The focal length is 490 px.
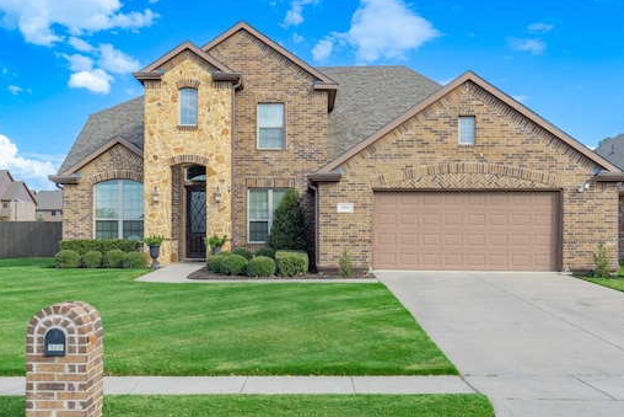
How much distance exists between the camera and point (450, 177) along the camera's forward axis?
15845 millimetres

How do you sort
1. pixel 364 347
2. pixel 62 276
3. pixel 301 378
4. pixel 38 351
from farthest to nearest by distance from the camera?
pixel 62 276, pixel 364 347, pixel 301 378, pixel 38 351

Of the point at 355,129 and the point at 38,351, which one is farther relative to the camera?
the point at 355,129

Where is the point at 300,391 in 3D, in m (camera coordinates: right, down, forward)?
(-0.13, 2.04, 5.42)

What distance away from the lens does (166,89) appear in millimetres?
18011

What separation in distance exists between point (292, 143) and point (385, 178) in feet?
15.7

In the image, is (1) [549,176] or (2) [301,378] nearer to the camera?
(2) [301,378]

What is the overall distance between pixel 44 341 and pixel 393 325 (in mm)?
5981

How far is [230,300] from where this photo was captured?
36.0 ft

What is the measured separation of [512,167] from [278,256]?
7.87m

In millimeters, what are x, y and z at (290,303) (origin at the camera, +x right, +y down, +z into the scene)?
(-474, 2064, 10665)

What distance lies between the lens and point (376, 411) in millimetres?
4780

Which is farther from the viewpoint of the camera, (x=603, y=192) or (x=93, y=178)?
(x=93, y=178)

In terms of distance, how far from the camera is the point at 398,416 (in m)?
4.65

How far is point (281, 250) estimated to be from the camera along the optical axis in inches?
663

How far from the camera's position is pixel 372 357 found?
22.0ft

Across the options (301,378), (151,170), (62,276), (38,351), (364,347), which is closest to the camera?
(38,351)

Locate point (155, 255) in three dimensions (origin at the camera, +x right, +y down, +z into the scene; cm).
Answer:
(-571, 170, 1761)

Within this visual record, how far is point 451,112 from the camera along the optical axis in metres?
15.9

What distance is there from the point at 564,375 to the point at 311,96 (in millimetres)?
14739

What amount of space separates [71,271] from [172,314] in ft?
29.4

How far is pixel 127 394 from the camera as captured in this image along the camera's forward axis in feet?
17.4

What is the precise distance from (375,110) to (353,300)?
12841 mm
